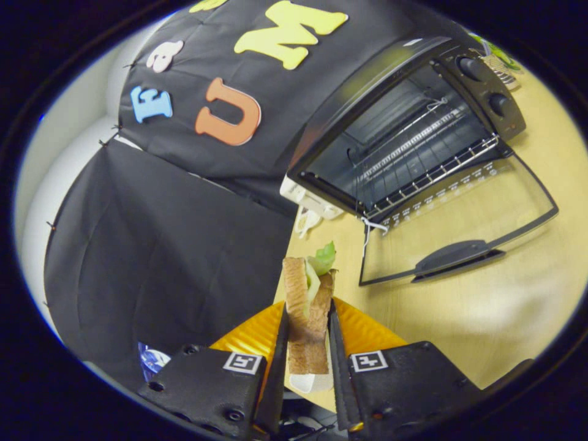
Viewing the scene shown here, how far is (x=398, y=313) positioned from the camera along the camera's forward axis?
21.6cm

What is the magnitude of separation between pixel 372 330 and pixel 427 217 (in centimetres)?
25.1

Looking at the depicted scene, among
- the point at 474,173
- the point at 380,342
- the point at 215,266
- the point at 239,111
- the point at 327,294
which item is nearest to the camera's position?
the point at 380,342

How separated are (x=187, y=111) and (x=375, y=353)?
1.056 metres

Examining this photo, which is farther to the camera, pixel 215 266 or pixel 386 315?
pixel 215 266

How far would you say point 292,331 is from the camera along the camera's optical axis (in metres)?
0.106

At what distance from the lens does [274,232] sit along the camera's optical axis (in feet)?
3.343

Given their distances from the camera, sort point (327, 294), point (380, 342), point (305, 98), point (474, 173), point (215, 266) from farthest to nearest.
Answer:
point (215, 266)
point (305, 98)
point (474, 173)
point (327, 294)
point (380, 342)

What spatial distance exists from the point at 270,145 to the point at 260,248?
0.547 m

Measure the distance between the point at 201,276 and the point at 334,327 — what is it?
0.865 m

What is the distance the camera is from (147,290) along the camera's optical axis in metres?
0.662

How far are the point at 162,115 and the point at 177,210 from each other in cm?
60.3

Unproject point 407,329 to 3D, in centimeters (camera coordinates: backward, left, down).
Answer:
(-18.5, -13.9, 15.6)

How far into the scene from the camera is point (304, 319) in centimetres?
11.0

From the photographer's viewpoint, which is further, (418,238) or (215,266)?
(215,266)

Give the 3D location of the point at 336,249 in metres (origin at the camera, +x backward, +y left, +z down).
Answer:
(-0.465, -0.101, 0.079)

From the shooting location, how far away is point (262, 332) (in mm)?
91

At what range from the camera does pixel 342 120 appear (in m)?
0.194

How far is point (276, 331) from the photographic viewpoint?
92mm

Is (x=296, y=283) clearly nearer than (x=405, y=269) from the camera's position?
Yes

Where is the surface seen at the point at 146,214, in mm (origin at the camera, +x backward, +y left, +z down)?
(-786, 719, -41)

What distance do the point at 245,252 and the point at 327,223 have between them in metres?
0.500

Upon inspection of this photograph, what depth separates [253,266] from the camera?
922 mm
